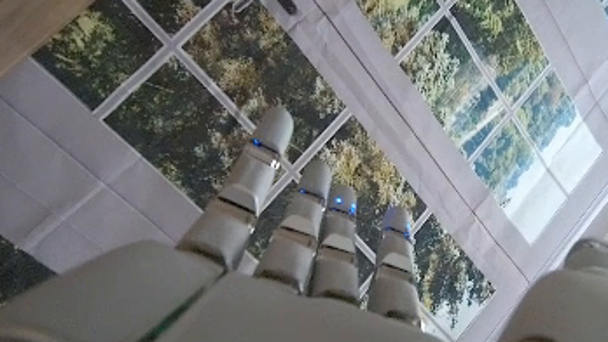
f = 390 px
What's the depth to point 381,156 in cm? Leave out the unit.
58.8
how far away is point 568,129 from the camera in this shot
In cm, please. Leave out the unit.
64.9
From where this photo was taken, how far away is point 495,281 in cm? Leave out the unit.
63.7
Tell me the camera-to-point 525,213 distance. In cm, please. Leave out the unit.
64.2
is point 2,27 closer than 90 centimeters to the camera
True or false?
True.
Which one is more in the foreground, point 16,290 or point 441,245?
point 16,290
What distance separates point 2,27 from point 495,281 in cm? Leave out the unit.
70.9
